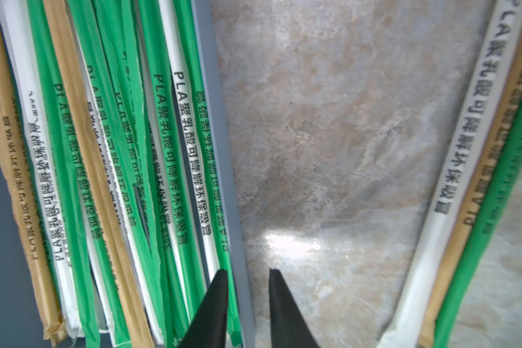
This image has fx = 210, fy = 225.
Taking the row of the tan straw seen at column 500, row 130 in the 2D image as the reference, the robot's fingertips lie below it.
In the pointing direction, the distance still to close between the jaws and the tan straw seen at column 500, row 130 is 0.03m.
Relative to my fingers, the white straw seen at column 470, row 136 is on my right.
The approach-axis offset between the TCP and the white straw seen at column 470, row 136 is 0.03m.
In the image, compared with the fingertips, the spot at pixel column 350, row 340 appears lower.
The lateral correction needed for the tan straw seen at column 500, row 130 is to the right.
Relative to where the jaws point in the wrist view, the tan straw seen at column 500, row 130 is 0.06m up.
